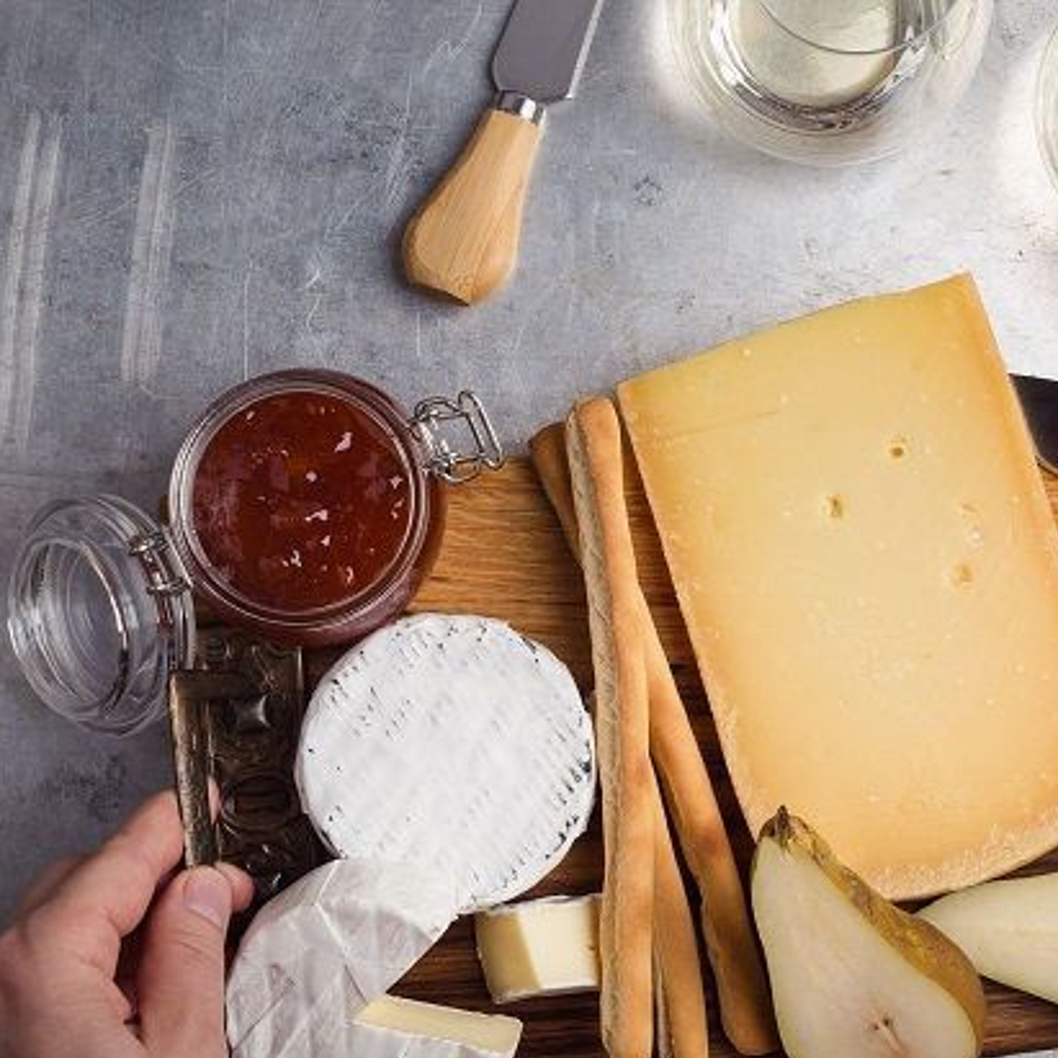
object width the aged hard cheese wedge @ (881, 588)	12.0 centimetres.
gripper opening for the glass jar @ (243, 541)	7.2 centimetres.
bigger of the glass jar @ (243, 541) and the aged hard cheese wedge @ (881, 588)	The aged hard cheese wedge.
